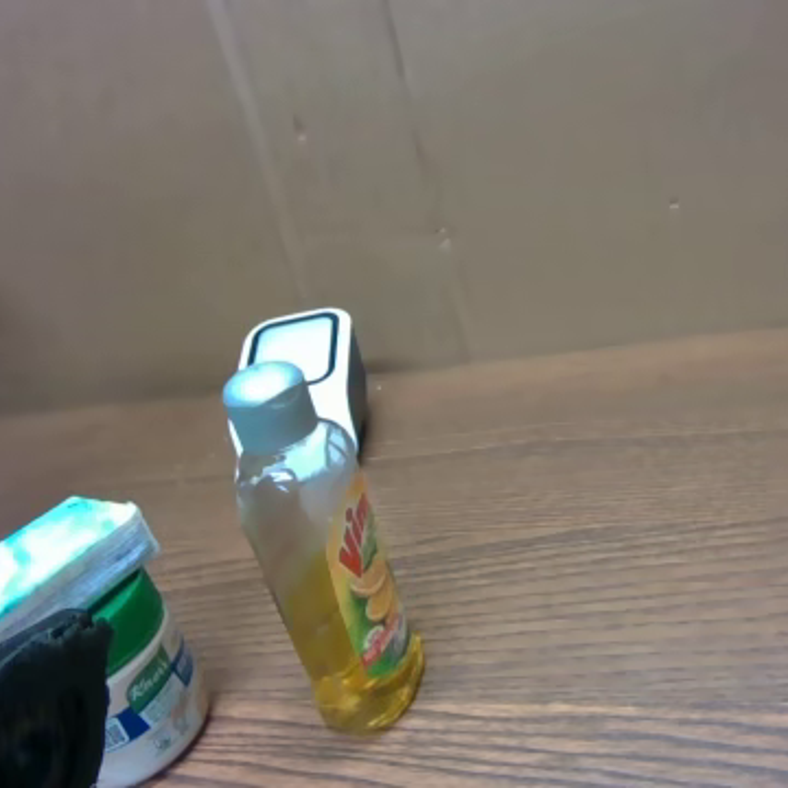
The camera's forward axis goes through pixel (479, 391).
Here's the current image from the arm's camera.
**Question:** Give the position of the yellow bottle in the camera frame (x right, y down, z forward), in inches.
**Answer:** [-2.6, 1.7, 10.6]

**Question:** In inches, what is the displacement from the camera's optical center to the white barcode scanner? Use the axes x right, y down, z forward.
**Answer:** [-5.2, -1.6, 21.5]

